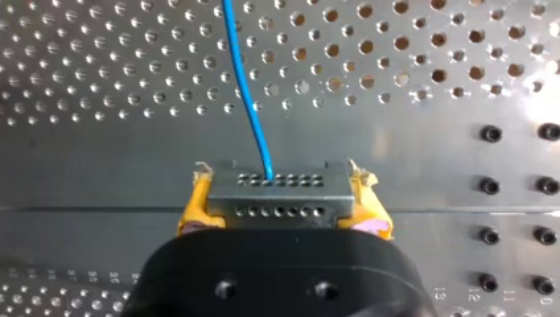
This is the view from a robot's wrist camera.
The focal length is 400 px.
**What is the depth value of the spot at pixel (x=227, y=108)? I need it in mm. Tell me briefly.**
About 269mm.

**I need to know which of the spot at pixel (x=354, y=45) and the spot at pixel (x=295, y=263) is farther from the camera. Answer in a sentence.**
The spot at pixel (x=354, y=45) is further.

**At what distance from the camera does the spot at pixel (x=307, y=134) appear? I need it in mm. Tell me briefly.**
Roughly 256mm from the viewpoint.

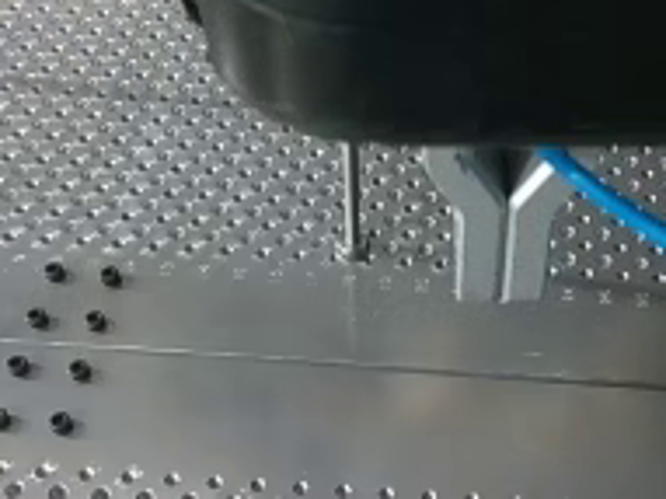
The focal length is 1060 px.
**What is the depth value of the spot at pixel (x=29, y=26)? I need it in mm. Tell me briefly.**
About 732mm.

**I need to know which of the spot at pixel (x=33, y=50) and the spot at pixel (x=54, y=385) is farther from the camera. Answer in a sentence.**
The spot at pixel (x=33, y=50) is further.

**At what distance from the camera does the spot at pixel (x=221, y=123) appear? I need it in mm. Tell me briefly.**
Roughly 666mm from the viewpoint.

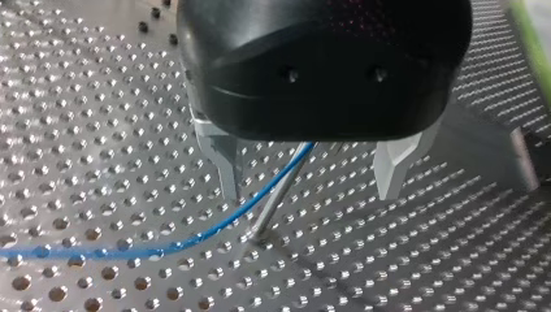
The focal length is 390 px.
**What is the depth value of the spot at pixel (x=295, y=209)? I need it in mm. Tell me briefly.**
About 313mm.

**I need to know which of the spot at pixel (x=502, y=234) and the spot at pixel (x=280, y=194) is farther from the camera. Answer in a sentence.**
The spot at pixel (x=502, y=234) is further.

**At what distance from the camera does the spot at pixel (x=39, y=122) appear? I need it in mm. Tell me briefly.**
Roughly 284mm from the viewpoint.

